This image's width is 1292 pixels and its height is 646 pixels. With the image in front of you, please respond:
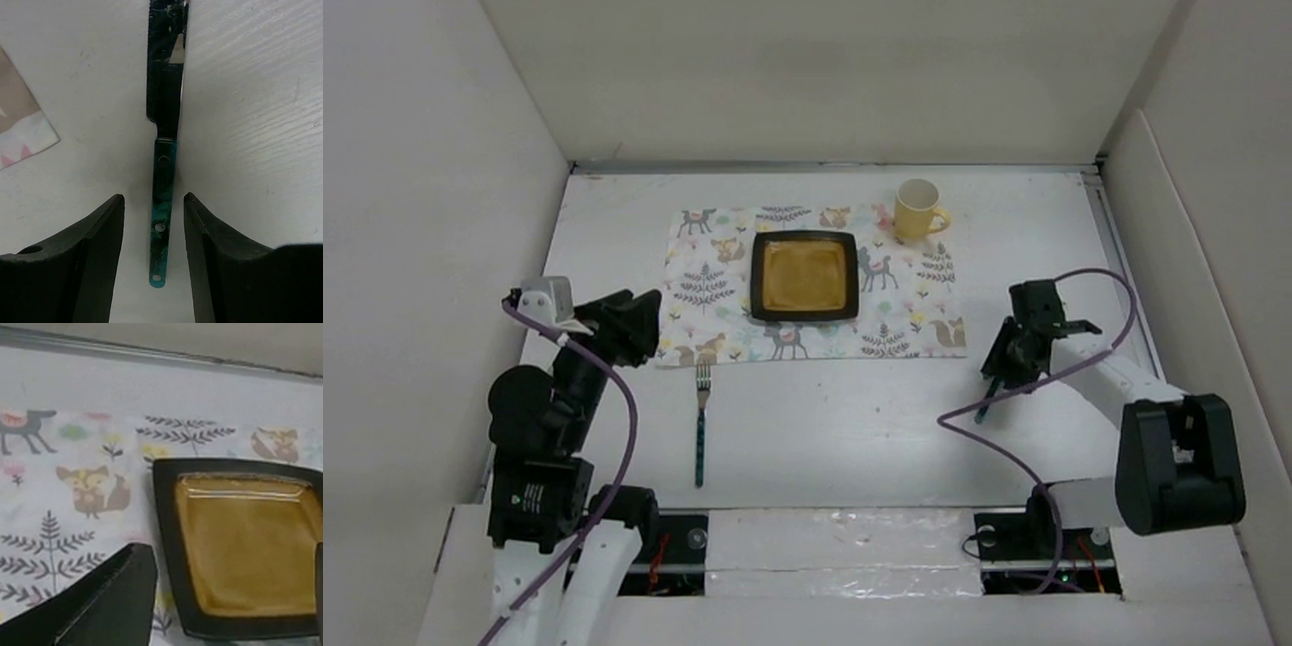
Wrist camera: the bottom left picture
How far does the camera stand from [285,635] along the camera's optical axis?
0.512 meters

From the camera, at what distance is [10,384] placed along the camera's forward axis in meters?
0.670

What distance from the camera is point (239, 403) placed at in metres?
0.739

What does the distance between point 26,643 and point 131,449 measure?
55.7cm

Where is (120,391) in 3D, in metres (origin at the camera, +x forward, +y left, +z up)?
(0.703, 0.043, 0.103)

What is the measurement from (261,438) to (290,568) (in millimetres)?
180

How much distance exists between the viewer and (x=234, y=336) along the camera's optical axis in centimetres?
78.6

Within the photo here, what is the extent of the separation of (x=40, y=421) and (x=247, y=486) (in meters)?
0.214

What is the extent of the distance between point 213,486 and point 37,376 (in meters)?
0.226

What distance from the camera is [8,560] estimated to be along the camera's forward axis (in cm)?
52.7

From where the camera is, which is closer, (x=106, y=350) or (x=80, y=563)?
(x=80, y=563)

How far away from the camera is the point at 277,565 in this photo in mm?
577

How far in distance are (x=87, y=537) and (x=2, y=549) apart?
6.9cm

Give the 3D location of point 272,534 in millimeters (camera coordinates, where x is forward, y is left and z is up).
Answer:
(602, -109, -49)

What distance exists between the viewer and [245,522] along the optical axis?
60.4 centimetres

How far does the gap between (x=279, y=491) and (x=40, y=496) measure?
0.768 ft

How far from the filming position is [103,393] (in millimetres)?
695

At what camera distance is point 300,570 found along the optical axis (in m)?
0.579

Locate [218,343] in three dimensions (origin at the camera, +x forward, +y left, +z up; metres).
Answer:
(0.792, -0.073, 0.179)
